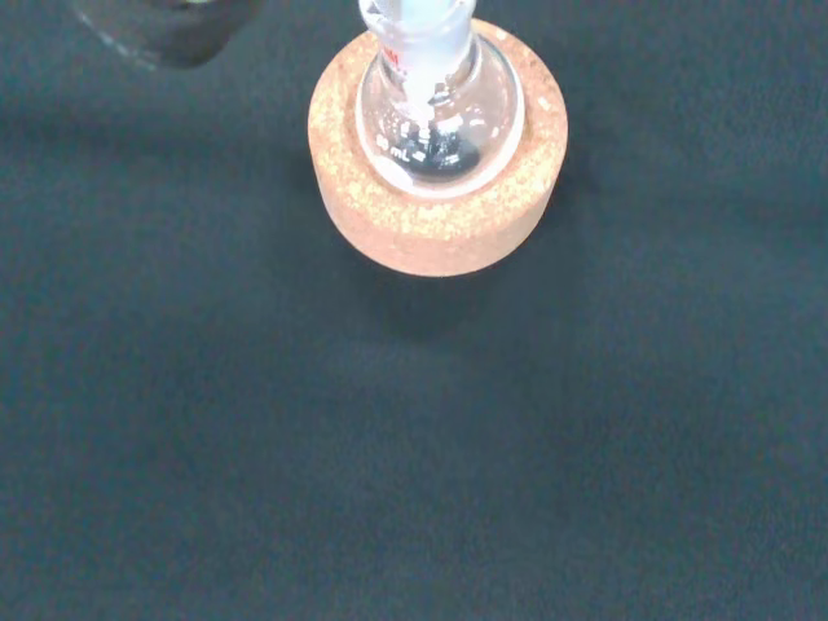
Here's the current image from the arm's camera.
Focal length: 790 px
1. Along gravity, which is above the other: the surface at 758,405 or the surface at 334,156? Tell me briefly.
The surface at 334,156 is higher.
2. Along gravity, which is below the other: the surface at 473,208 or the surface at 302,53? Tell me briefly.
It's the surface at 302,53.
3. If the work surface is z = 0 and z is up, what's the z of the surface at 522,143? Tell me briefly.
It's 3.0 cm up.
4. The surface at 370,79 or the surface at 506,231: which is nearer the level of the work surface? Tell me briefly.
It's the surface at 506,231.
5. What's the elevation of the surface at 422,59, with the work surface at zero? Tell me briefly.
Its height is 6.7 cm.
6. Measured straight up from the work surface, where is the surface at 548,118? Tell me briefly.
It's 2.9 cm up.
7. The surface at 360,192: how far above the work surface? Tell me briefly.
It's 2.9 cm up.
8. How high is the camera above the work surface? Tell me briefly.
The camera is at 23.7 cm.
